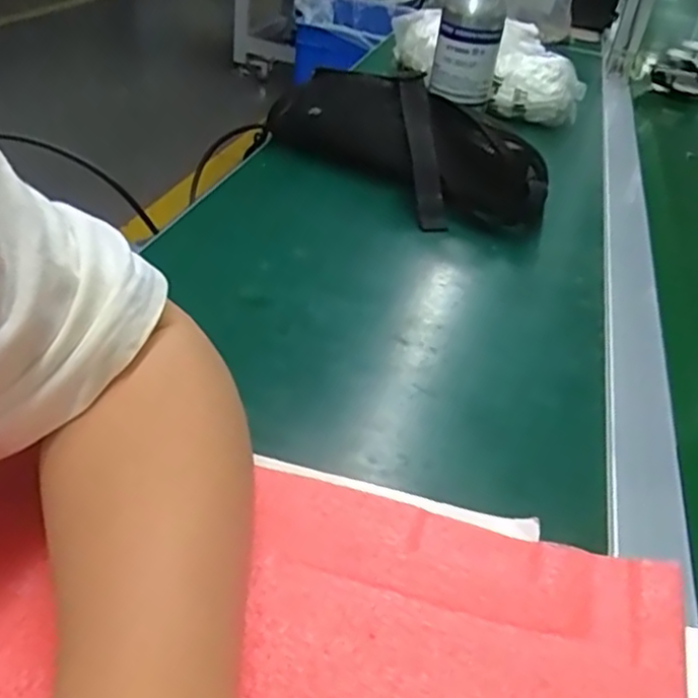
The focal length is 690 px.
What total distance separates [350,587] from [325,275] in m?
0.27

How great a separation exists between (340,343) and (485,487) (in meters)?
0.14

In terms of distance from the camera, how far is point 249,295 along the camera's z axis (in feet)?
1.59

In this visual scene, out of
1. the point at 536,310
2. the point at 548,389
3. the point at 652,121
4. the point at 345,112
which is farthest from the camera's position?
the point at 652,121

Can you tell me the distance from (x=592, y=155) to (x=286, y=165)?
0.35m

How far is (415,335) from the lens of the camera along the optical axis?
1.529 ft

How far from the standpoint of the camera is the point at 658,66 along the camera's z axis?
1.08 metres

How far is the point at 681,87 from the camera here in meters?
1.05

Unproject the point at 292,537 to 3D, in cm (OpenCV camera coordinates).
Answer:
(-2.6, 8.5, 31.5)

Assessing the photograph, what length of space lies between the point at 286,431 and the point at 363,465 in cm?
4.8

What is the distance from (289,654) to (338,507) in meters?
0.07

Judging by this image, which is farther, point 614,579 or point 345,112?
point 345,112

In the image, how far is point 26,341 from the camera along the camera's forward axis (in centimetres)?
25.0

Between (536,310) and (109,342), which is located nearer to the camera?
(109,342)

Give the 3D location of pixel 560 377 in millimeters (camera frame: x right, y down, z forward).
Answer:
(136, 18, 439)

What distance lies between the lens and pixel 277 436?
1.246 feet

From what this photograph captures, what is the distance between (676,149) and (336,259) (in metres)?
0.77

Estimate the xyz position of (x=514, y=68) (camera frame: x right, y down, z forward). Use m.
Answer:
(0.199, -0.336, 0.811)

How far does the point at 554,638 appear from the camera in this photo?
0.28m

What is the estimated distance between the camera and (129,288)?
11.14 inches

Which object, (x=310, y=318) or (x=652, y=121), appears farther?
(x=652, y=121)

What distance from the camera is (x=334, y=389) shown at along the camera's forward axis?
0.42 meters

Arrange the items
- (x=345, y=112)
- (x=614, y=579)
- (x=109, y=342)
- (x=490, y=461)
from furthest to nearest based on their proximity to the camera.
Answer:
(x=345, y=112) > (x=490, y=461) > (x=614, y=579) > (x=109, y=342)
